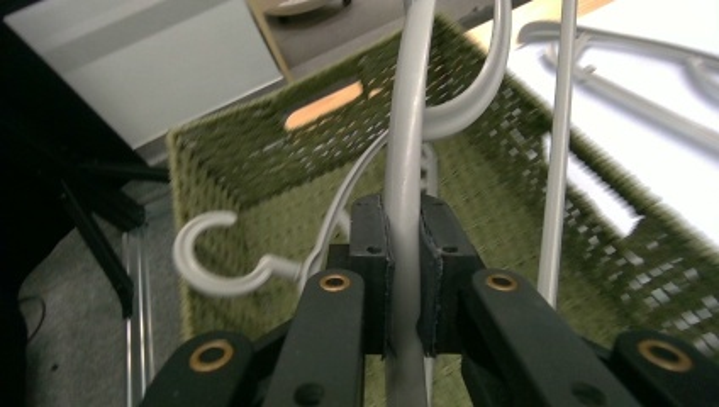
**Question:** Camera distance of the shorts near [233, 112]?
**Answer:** I can't find the shorts in this picture.

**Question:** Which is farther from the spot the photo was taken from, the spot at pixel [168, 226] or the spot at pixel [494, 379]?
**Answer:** the spot at pixel [168, 226]

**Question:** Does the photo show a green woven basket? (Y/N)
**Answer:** Y

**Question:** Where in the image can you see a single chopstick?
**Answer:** The camera can't see the single chopstick from here.

